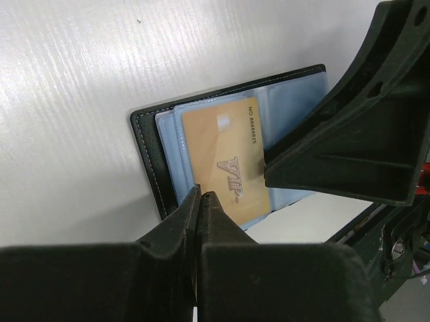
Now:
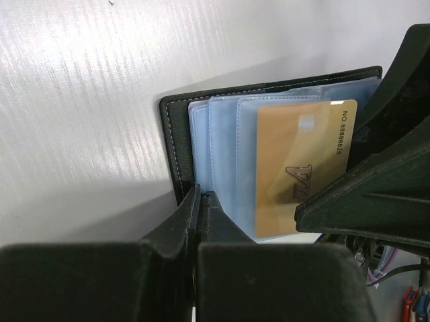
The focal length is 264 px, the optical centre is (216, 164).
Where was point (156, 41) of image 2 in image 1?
[176, 47]
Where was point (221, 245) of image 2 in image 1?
on the gripper
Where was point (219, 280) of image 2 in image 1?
on the gripper
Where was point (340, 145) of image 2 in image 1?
moved
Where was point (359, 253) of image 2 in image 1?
[398, 244]
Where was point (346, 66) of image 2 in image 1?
hidden
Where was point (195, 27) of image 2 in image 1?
[211, 31]
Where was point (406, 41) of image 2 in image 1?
moved
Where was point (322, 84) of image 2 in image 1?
moved
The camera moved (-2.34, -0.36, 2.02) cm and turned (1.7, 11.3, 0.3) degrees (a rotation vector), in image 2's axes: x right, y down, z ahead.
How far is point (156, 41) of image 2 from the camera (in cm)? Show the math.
Same point in image 1: (176, 47)
Lens distortion: small
With the camera's turn undone = (176, 47) rotated by (-1.7, -11.3, -0.3) degrees = (121, 51)
Disparity in x = 121 - 156 = -35 px
Pixels from centre = 121 - 216 = -95 px
Depth = (focal length * move right - pixels from centre * move ahead) / disparity = (264 * (-2.34) - (-95) * 2.02) / (-35) = (-617.76 - (-191.9)) / (-35) = -425.86 / (-35) = 12.2 cm
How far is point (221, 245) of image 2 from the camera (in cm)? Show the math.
Same point in image 1: it moves with the camera, so can't triangulate
Depth by eye ≈ 3.4 cm
